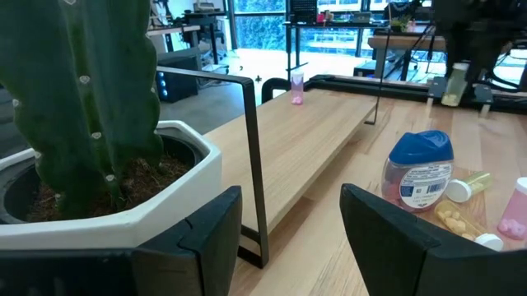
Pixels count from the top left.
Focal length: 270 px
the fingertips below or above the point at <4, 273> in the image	above
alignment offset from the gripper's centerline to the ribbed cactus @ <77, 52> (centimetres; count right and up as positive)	-8.9, 5.6
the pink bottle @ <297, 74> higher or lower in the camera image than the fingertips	higher
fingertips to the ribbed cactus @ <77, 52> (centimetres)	10.8
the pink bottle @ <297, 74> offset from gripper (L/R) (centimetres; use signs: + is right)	4.9
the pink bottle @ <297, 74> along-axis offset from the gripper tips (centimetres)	43.8
